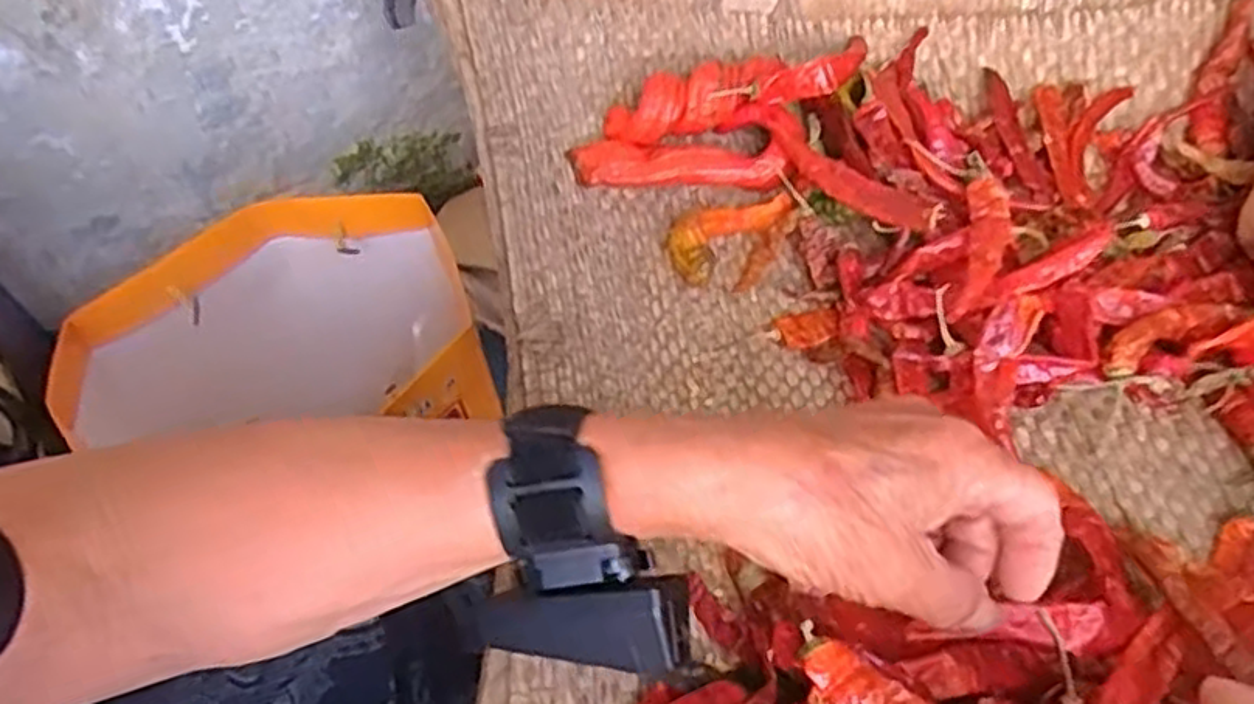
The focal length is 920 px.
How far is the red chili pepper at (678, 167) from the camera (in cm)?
50.5
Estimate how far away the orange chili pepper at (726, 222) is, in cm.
49.2
